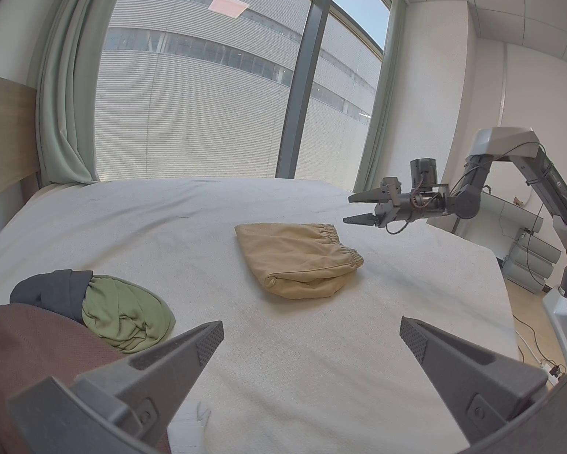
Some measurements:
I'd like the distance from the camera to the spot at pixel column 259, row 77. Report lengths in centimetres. 115.9 centimetres
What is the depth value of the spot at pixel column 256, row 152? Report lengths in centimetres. 142.0 centimetres
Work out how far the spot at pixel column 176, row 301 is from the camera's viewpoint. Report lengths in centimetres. 26.6 centimetres
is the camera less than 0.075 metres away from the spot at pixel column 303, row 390 No
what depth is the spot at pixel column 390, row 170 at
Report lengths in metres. 1.819 metres
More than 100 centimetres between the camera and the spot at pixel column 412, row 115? Yes
